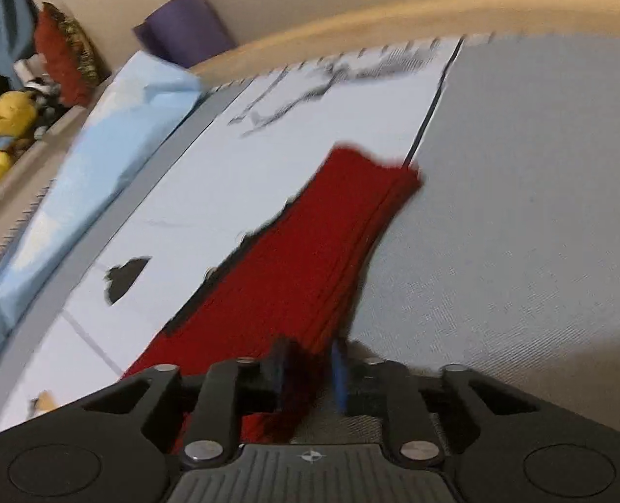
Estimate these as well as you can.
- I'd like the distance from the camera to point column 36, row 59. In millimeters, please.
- Depth: 1085 millimeters.
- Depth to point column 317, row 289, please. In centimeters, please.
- 18.0 centimeters from the camera.
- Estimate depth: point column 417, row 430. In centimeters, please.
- Depth: 6.3 centimeters.
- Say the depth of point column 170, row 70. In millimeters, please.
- About 569 millimeters from the camera.
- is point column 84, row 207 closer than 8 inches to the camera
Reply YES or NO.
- NO
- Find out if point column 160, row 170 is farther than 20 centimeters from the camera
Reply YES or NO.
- YES
